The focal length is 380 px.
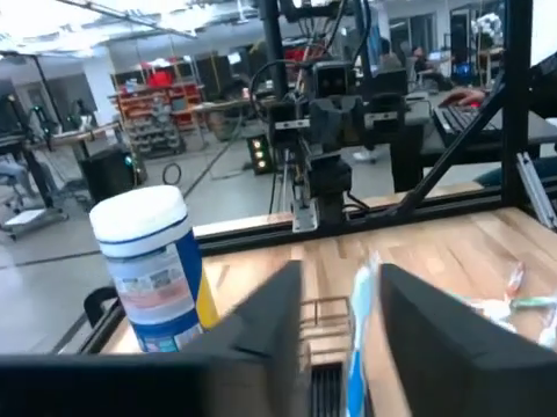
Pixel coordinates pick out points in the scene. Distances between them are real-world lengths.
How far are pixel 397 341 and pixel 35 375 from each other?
73 millimetres

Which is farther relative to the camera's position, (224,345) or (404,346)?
(404,346)

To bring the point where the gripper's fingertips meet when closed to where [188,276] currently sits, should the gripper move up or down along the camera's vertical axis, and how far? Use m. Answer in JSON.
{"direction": "down", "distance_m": 0.062}

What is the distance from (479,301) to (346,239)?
0.29 meters

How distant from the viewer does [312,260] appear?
0.68 meters

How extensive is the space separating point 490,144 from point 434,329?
2.422 feet

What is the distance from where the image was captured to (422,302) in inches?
3.01

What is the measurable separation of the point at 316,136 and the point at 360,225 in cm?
26.0

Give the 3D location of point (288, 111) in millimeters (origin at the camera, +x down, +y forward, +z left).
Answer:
(-141, 551, -15)

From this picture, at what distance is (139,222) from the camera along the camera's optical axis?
0.43 metres

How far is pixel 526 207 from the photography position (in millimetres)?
691

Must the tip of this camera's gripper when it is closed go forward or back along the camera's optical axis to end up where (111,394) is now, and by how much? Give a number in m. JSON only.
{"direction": "back", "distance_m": 0.071}

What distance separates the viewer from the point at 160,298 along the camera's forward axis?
1.470 ft

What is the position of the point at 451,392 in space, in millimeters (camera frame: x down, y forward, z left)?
(32, 62, -30)

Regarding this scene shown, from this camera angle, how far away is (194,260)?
47.8cm

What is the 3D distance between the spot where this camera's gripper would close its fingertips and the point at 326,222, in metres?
0.63

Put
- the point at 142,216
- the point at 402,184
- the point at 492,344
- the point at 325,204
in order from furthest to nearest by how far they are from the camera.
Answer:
the point at 402,184 > the point at 325,204 > the point at 142,216 > the point at 492,344

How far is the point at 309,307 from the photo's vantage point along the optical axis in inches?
22.55

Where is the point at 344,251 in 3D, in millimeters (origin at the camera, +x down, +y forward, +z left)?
(80, 685, -121)

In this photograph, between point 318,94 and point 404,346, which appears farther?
point 318,94

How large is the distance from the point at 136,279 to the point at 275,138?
26.9 cm

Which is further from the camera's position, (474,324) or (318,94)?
(318,94)

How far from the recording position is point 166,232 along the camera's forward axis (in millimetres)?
444

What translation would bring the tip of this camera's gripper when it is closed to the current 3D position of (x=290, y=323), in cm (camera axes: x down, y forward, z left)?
(0.4, -3.0, 1.6)

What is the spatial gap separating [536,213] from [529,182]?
60mm

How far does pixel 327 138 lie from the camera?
1.743 ft

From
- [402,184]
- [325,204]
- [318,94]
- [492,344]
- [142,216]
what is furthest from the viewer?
[402,184]
